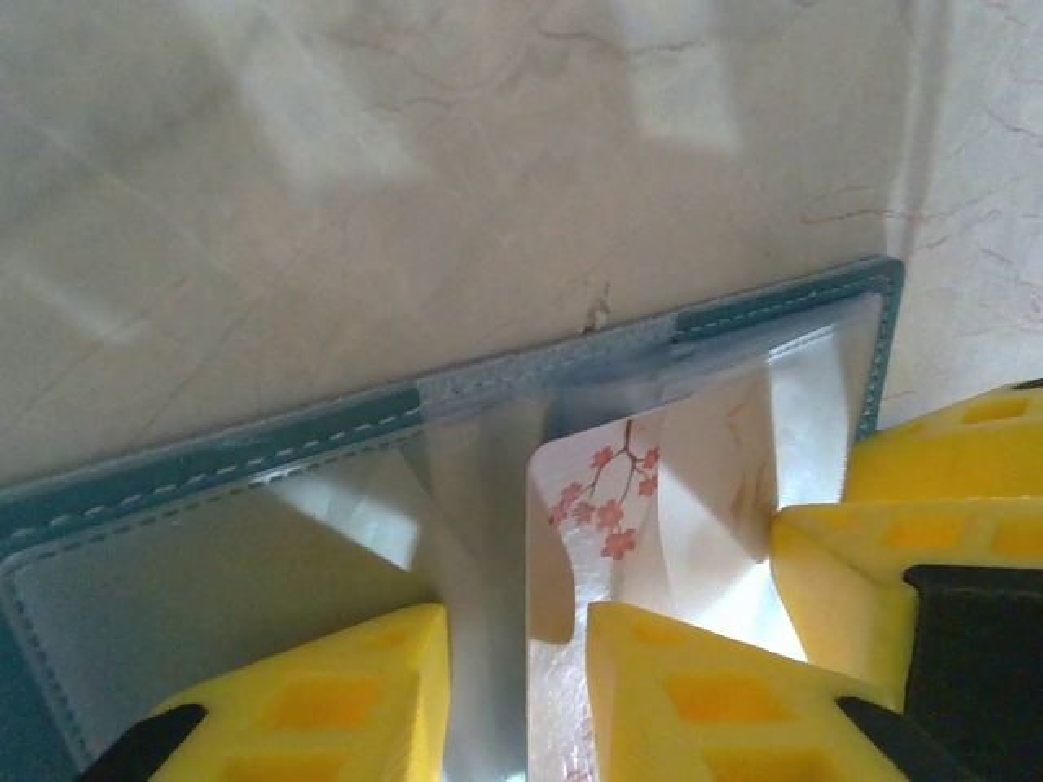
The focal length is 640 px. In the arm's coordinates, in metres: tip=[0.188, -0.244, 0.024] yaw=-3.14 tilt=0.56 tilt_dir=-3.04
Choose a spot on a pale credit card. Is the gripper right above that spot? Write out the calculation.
Pale credit card: pixel (652, 487)
Spot straight below the gripper: (493, 607)
Error right in the picture ≈ 0.026 m
Error up in the picture ≈ 0.016 m
Picture right, in the arm's axes = (cos(yaw), sin(yaw)) = (cos(-3.14), sin(-3.14)) = (-1.000, -0.002)
Picture up, in the arm's axes = (-sin(yaw), cos(yaw)) = (0.002, -1.000)
Move = error right · picture right + error up · picture up = 0.026 · (-1.000, -0.002) + 0.016 · (0.002, -1.000) = (-0.026, -0.016) m
Goal = tip + move = (0.188, -0.244) + (-0.026, -0.016) = (0.162, -0.260) m
Length of the move = √((-0.026)² + (-0.016)²) = 0.031 m
Lined up (within 0.02 m)? 0.031 ≥ 0.02, so no
